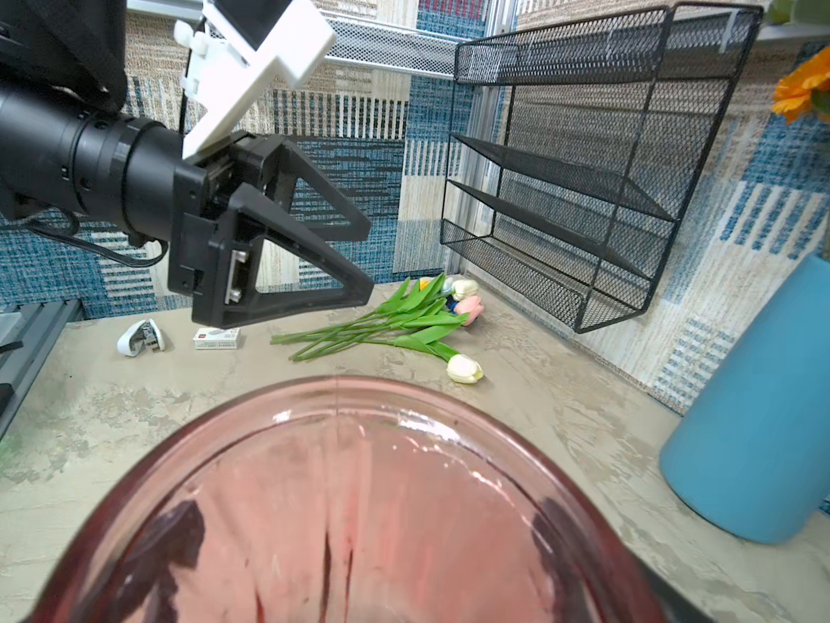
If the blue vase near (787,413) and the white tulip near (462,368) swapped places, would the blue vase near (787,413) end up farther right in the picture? no
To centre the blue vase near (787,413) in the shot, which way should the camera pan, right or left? right
